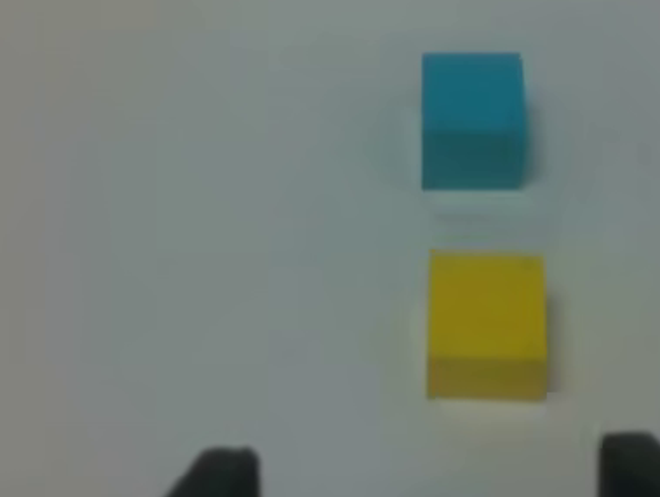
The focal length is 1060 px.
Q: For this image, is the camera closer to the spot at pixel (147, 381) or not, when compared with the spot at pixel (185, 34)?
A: Yep.
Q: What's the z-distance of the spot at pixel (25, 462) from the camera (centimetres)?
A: Roughly 36.3 centimeters.
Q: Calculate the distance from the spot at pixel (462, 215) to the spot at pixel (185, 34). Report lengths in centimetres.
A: Roughly 15.4 centimeters.
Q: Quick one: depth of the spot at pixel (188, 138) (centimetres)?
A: Roughly 43.6 centimeters.
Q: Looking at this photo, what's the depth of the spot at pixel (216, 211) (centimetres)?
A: Roughly 41.5 centimeters.
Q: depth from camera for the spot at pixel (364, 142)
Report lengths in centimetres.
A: Roughly 42.9 centimeters.
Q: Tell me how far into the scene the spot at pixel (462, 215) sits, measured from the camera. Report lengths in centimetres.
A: Roughly 40.7 centimeters.
